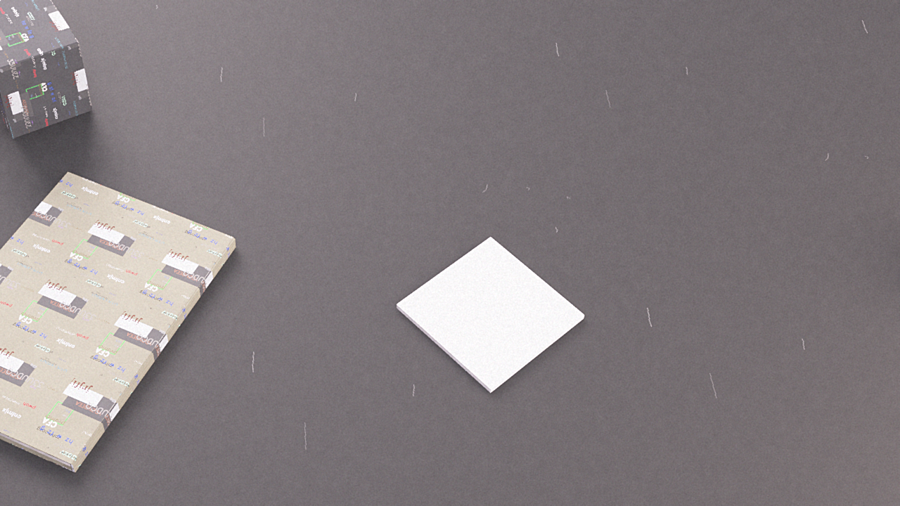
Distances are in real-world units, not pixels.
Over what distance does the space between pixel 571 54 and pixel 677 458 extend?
0.396m

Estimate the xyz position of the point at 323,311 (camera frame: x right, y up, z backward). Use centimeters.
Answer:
(-9.0, -4.2, -91.9)

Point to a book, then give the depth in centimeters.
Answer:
(91, 310), 89.2 centimeters

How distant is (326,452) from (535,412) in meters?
0.145

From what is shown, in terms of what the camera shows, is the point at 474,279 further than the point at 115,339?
Yes

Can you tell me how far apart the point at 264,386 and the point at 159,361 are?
7.5cm

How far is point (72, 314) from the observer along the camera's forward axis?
88.9 centimetres

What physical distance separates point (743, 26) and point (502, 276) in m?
0.372

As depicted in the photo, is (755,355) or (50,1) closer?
(755,355)

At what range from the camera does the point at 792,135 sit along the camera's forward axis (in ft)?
3.495

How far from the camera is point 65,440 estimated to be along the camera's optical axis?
82.8cm

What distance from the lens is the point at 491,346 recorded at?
90.6 cm

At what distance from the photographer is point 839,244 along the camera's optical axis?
994 mm

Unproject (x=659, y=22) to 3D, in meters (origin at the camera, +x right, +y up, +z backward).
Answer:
(0.186, 0.204, -1.142)

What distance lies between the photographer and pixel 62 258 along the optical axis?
919 mm

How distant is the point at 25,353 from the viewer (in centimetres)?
86.7

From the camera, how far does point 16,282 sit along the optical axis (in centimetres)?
90.3

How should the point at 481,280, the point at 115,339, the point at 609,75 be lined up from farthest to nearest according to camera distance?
the point at 609,75
the point at 481,280
the point at 115,339
